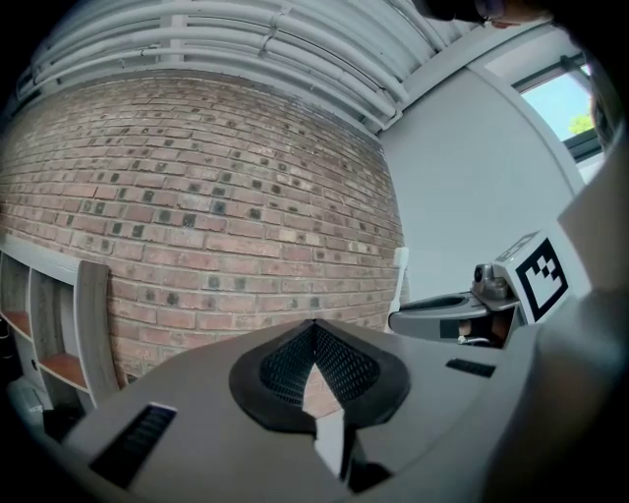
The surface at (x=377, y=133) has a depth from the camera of 118.7 centimetres.
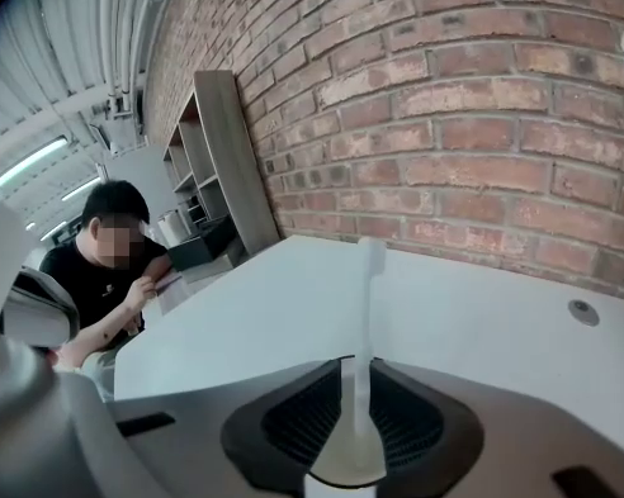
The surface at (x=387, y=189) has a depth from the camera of 35.3 centimetres.
